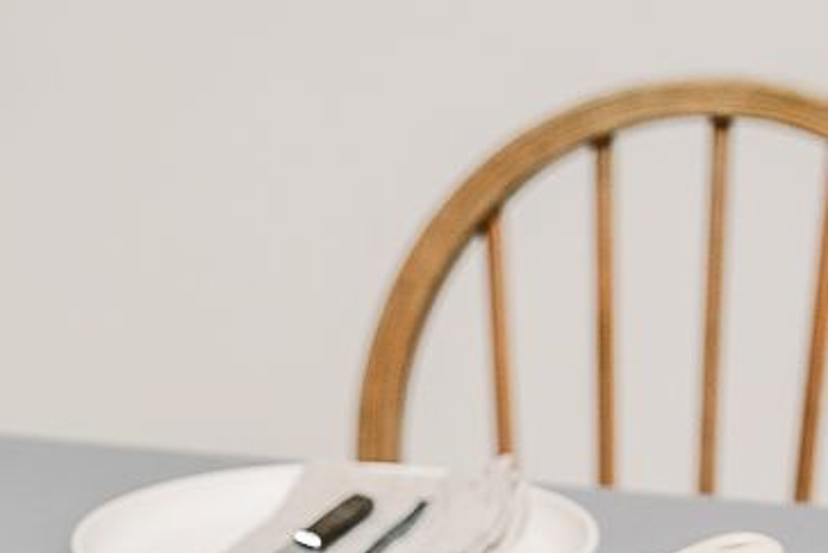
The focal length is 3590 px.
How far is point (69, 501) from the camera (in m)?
2.023
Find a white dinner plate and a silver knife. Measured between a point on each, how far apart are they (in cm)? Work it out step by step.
White dinner plate: at (262, 488), depth ≈ 200.4 cm
Silver knife: at (315, 540), depth ≈ 187.7 cm
Difference across the image ≈ 3.7 cm
Depth difference = 200.4 − 187.7 = 12.7 cm
Straight-line distance = √(difference across the image² + depth difference²) = √(3.7² + 12.7²) = 13.2 cm
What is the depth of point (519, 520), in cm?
190.8
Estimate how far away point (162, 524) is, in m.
1.940
